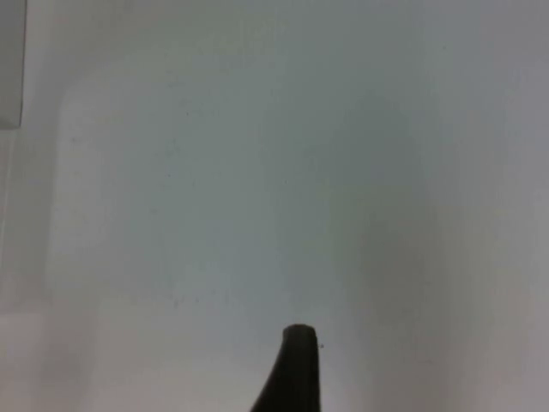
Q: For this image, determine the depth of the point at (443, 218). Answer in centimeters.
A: 38.6 centimeters, roughly.
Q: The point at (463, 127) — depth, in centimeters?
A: It's roughly 40.5 centimeters from the lens.
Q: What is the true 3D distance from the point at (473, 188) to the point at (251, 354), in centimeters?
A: Roughly 20.4 centimeters in a straight line.
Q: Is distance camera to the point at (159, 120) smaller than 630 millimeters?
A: Yes
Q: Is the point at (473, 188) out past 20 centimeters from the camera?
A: Yes
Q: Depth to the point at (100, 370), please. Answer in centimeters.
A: Looks like 38.9 centimeters.
